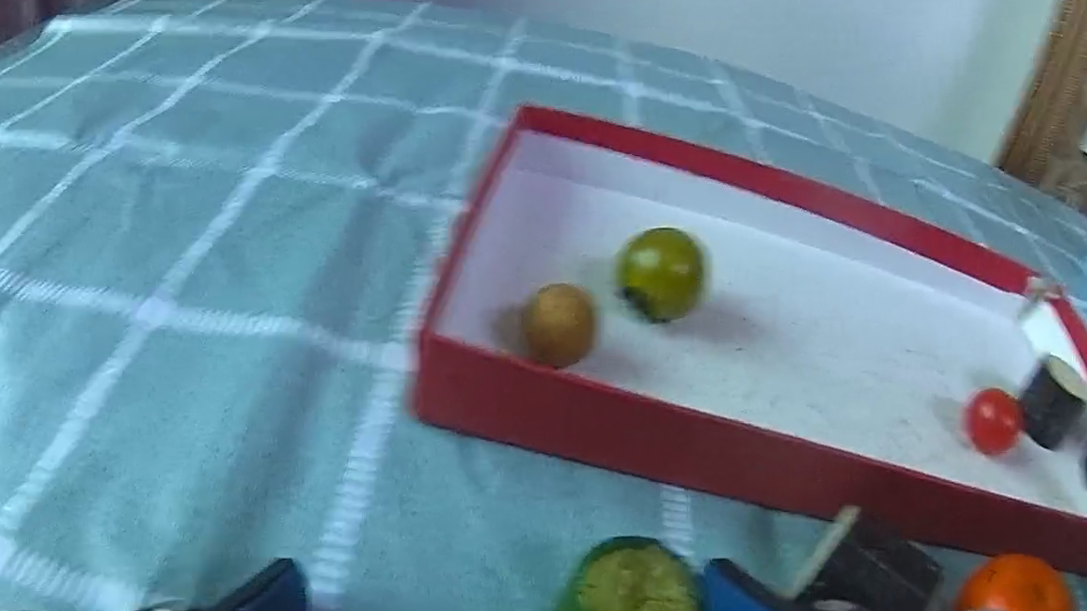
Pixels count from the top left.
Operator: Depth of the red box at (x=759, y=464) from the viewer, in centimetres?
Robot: 19.1 centimetres
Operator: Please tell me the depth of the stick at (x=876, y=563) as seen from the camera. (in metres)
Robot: 0.160 metres
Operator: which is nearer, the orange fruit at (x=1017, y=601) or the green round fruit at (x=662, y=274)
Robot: the orange fruit
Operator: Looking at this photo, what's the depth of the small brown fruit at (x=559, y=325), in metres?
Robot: 0.220 metres
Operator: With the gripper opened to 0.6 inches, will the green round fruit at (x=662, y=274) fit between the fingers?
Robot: nope
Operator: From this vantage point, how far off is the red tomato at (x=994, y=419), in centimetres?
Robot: 23.8 centimetres
